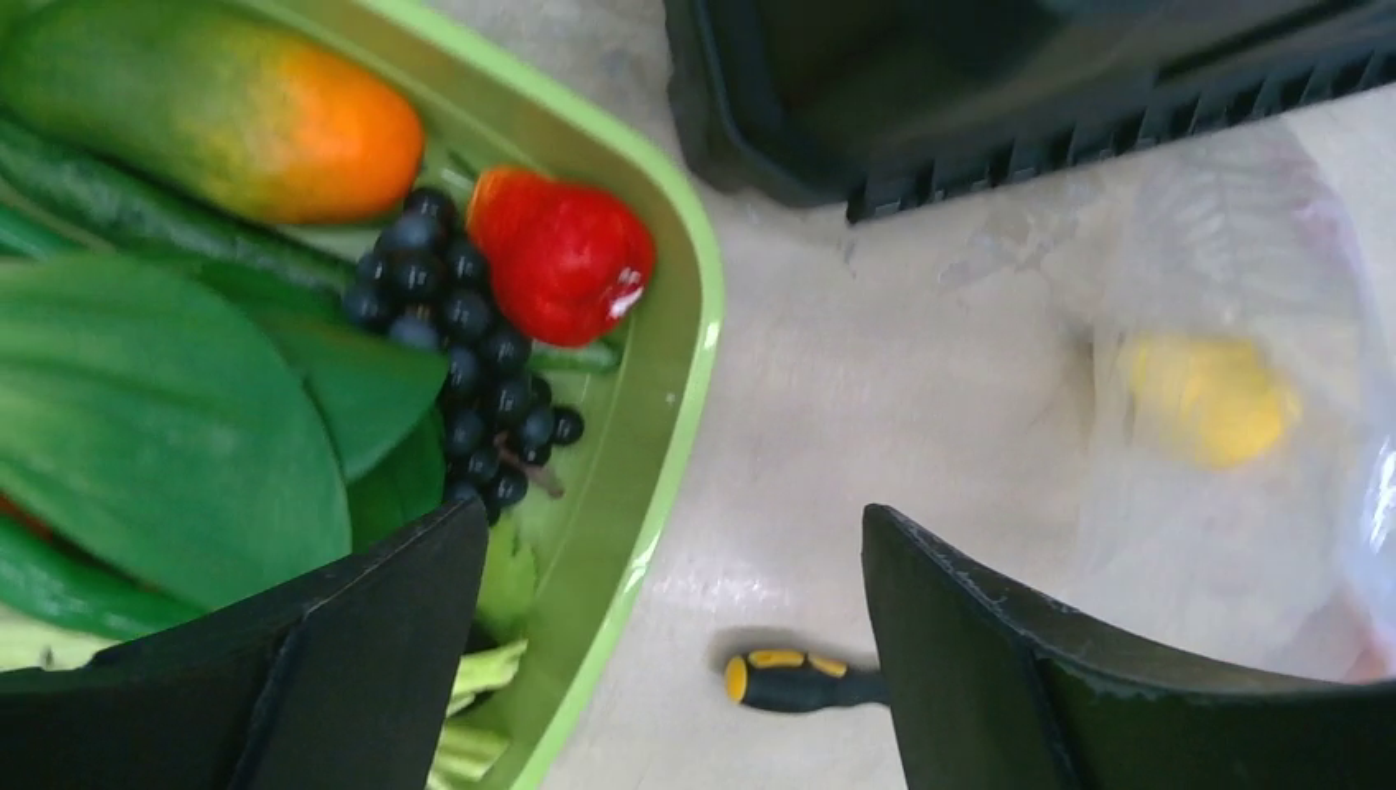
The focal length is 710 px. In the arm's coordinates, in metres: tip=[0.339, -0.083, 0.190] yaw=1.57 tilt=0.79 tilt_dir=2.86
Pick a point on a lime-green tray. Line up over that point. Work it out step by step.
Lime-green tray: at (501, 114)
Spot straight below the gripper: (586, 423)
Offset right in the image ~ -0.034 m
Offset up in the image ~ 0.114 m
Image right, in the arm's axes = (cos(yaw), sin(yaw)) = (cos(1.57), sin(1.57)) = (0.001, 1.000)
Image up, in the arm's axes = (-sin(yaw), cos(yaw)) = (-1.000, 0.001)
Move = offset right * image right + offset up * image up = -0.034 * (0.001, 1.000) + 0.114 * (-1.000, 0.001) = (-0.114, -0.034) m
Target = tip + move = (0.339, -0.083) + (-0.114, -0.034) = (0.225, -0.117) m
Length of the move = sqrt((-0.114)**2 + (-0.034)**2) = 0.119 m
Lined up to begin with (within 0.02 m)? 0.119 >= 0.02, so no
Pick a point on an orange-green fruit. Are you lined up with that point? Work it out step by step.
Orange-green fruit: at (181, 86)
Spot straight below the gripper: (586, 423)
Offset right in the image ~ -0.128 m
Offset up in the image ~ 0.112 m
Image right, in the arm's axes = (cos(yaw), sin(yaw)) = (cos(1.57), sin(1.57)) = (0.001, 1.000)
Image up, in the arm's axes = (-sin(yaw), cos(yaw)) = (-1.000, 0.001)
Move = offset right * image right + offset up * image up = -0.128 * (0.001, 1.000) + 0.112 * (-1.000, 0.001) = (-0.112, -0.128) m
Target = tip + move = (0.339, -0.083) + (-0.112, -0.128) = (0.227, -0.211) m
Length of the move = sqrt((-0.112)**2 + (-0.128)**2) = 0.170 m
Lined up (within 0.02 m)? 0.170 >= 0.02, so no
